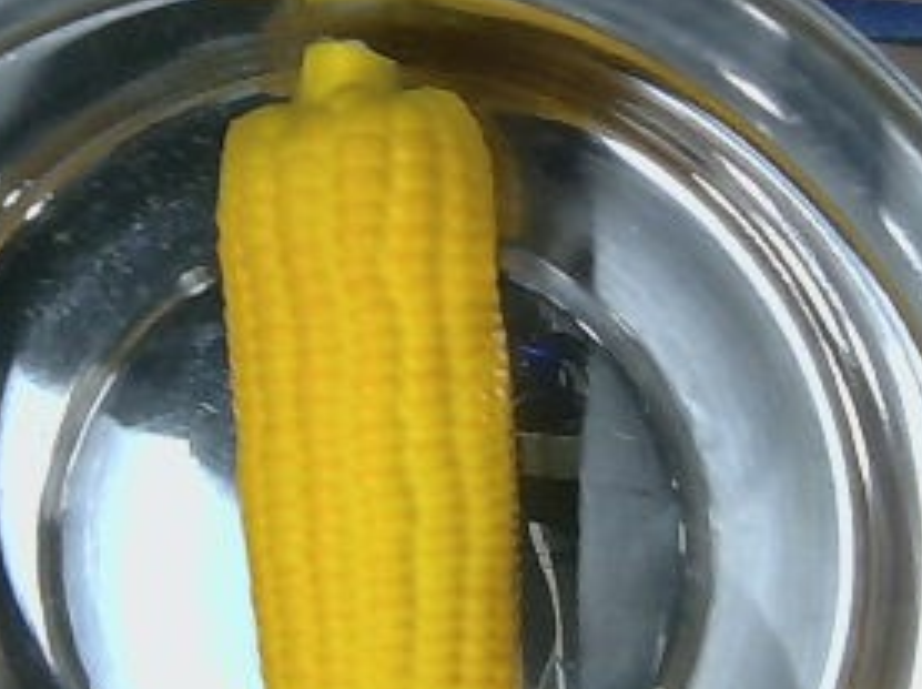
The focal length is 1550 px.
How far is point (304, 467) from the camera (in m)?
0.256
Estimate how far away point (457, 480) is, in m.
0.257
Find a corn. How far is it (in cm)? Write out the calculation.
Pixel: (354, 194)
Opposite edges: (250, 555), (513, 535)
Size in the image = sqrt((513 - 250)**2 + (555 - 535)**2) = 264 px
Physical size ~ 4.5 cm
Depth = focal length * physical size / size in the image = 1550 * 4.5 / 264 = 26.4 cm
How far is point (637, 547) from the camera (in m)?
0.305
